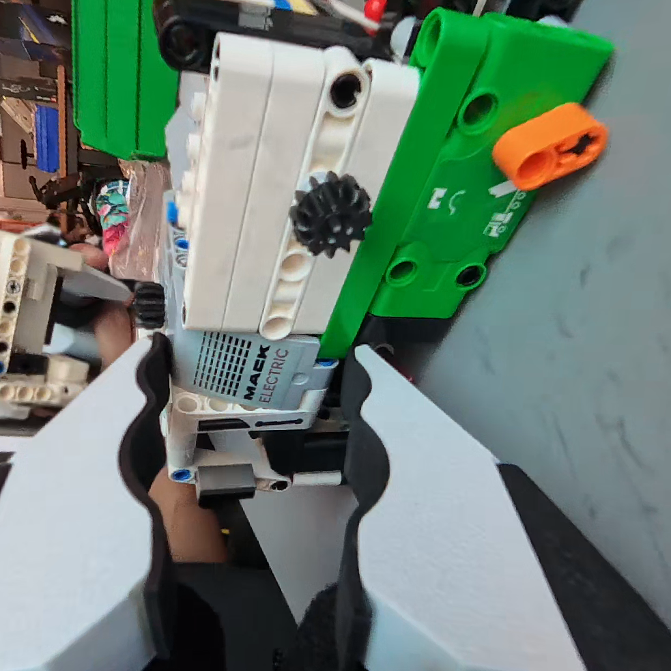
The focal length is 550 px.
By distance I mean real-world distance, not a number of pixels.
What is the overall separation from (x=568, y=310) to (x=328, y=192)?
4.9cm

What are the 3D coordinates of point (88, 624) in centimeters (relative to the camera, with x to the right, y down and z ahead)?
(-3.0, 3.5, 5.9)

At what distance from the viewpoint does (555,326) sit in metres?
0.111

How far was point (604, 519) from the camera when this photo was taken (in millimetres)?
97

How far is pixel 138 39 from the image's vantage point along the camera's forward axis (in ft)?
1.528

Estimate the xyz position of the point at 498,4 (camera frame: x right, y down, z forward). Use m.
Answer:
(0.028, -0.060, 0.117)

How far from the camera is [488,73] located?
4.00 inches

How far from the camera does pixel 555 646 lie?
0.065 metres

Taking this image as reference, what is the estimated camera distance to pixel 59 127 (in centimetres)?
256.4

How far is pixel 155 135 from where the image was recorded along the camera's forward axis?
485mm

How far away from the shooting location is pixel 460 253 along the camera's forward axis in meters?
0.124

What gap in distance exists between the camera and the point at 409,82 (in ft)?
0.334

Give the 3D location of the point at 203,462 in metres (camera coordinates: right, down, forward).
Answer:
(-0.037, 0.035, 0.143)
